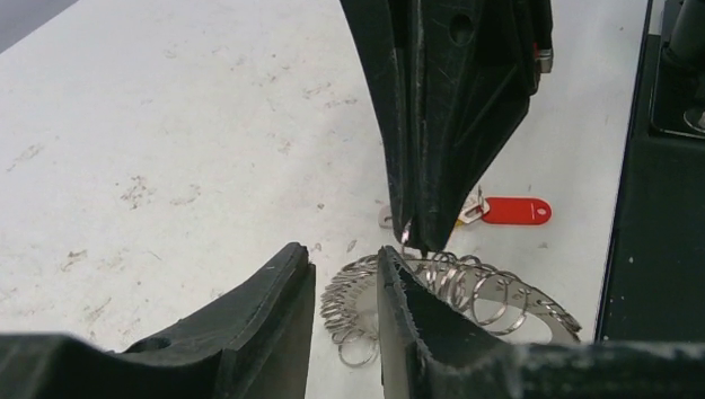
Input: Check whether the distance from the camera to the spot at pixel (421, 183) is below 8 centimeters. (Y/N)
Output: N.
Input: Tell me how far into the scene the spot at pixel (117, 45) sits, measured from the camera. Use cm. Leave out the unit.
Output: 57.4
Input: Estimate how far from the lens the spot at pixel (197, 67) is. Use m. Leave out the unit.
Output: 0.516
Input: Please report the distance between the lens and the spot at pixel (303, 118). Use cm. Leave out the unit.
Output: 43.3
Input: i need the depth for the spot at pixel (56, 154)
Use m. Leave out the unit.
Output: 0.449
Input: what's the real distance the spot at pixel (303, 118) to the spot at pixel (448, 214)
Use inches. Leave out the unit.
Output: 10.8
